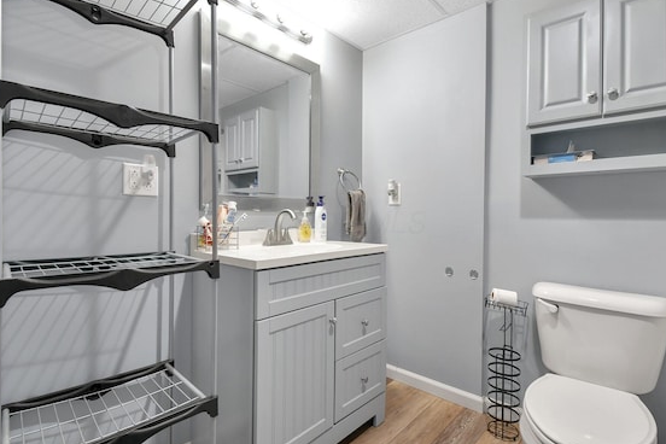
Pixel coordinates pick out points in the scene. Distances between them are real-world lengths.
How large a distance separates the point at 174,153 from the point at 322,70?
3.73 feet

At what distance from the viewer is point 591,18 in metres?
1.39

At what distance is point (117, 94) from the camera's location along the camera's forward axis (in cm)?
136

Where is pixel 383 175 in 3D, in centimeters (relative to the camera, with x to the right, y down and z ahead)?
(33, -31, 233)

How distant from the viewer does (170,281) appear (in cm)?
150

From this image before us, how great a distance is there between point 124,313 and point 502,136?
1.92 meters

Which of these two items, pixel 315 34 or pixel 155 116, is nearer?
pixel 155 116

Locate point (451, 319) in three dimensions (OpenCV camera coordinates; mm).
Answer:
(683, 557, 2011)

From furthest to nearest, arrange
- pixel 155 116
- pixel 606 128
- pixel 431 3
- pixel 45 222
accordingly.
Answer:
pixel 431 3, pixel 606 128, pixel 45 222, pixel 155 116

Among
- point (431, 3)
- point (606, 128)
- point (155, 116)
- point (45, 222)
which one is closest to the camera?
point (155, 116)

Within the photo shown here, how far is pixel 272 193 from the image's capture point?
1.92 m

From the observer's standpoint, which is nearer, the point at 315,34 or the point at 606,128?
the point at 606,128

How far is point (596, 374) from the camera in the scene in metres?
1.41

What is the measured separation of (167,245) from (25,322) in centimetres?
49

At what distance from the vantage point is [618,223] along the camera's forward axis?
4.96 ft

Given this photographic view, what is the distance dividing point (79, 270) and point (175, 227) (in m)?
0.48

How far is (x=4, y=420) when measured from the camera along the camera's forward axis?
1.05 metres

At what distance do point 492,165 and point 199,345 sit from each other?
1.68m

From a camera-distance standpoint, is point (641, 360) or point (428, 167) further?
point (428, 167)

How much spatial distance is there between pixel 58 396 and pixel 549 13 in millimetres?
2353

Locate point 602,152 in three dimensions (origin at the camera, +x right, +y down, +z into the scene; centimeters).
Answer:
(121, -31, 154)

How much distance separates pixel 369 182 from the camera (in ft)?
7.89

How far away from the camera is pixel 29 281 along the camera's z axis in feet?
2.70
